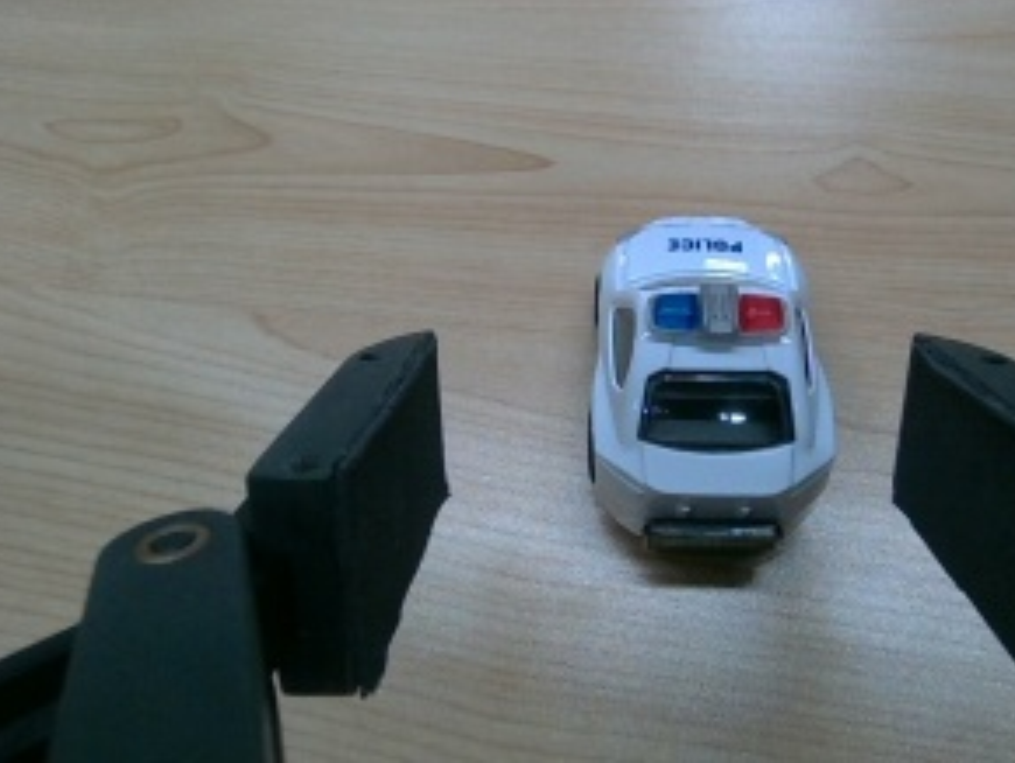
Judging by the image, how wide do you think the toy police car is? Answer in m. Tell me briefly.

To fit around the toy police car, the fingers should spread 0.037 meters.

Compute the depth of the toy police car in camera coordinates. Answer in m. Tell me briefly.

In this image, the depth of the toy police car is roughly 0.120 meters.

